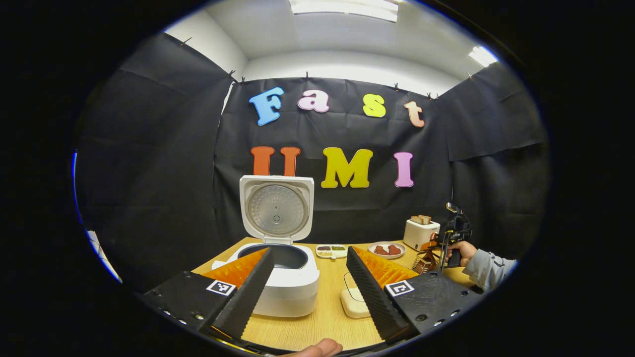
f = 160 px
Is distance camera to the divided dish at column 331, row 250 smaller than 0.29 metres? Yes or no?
no
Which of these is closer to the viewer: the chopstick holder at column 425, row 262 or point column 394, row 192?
The chopstick holder at column 425, row 262 is closer.
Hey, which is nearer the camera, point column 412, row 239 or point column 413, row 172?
Point column 412, row 239.
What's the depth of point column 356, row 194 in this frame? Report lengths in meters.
The depth is 0.958 metres.
